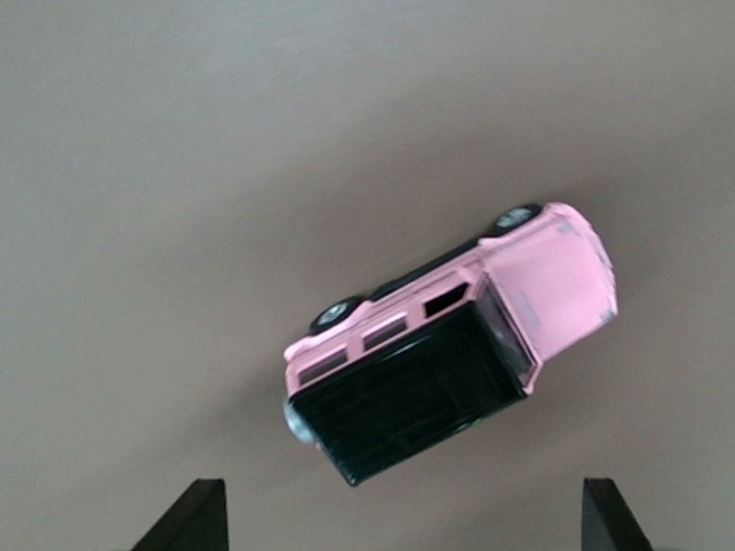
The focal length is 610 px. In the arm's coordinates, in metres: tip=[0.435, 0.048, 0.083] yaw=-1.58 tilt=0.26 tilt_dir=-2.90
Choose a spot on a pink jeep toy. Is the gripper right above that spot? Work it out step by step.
Pink jeep toy: at (399, 366)
Where the gripper would land: (404, 406)
Offset right in the picture ≈ -0.001 m
Offset up in the picture ≈ 0.015 m
Picture right, in the arm's axes = (cos(yaw), sin(yaw)) = (cos(-1.58), sin(-1.58)) = (-0.009, -1.000)
Picture up, in the arm's axes = (-sin(yaw), cos(yaw)) = (1.000, -0.009)
Move = offset right * picture right + offset up * picture up = -0.001 * (-0.009, -1.000) + 0.015 * (1.000, -0.009) = (0.015, 0.001) m
Goal = tip + move = (0.435, 0.048) + (0.015, 0.001) = (0.450, 0.049) m
Distance to move = sqrt(0.015^2 + 0.001^2) = 0.015 m
Lined up (within 0.02 m)? 0.015 < 0.02, so yes
